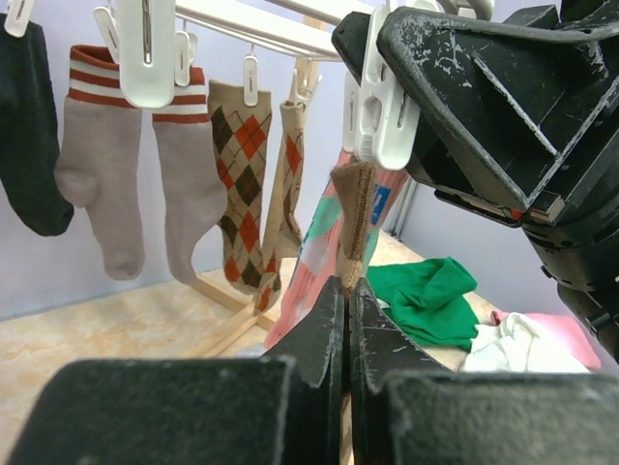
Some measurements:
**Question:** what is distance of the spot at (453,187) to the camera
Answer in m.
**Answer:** 0.164

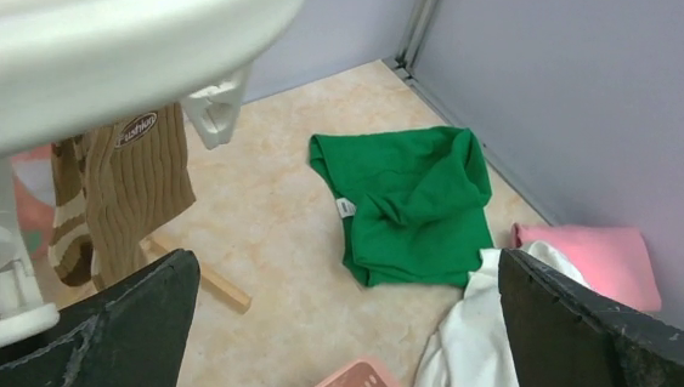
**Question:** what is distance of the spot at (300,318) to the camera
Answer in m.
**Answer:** 0.585

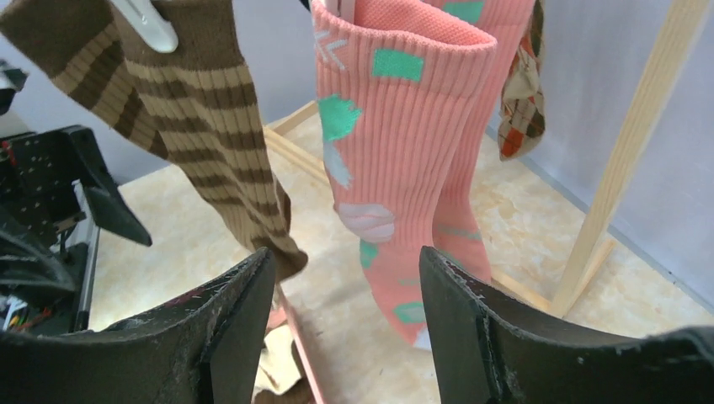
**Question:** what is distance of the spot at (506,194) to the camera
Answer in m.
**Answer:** 0.545

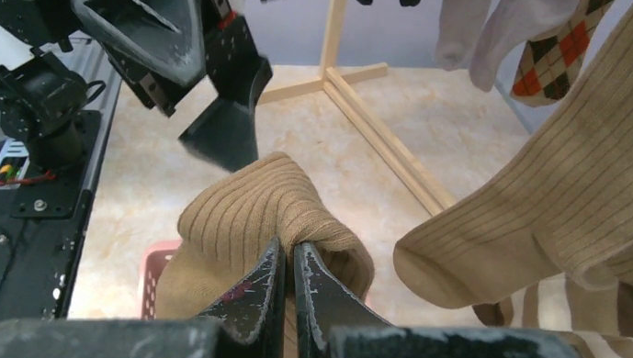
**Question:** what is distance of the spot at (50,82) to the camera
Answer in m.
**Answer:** 0.428

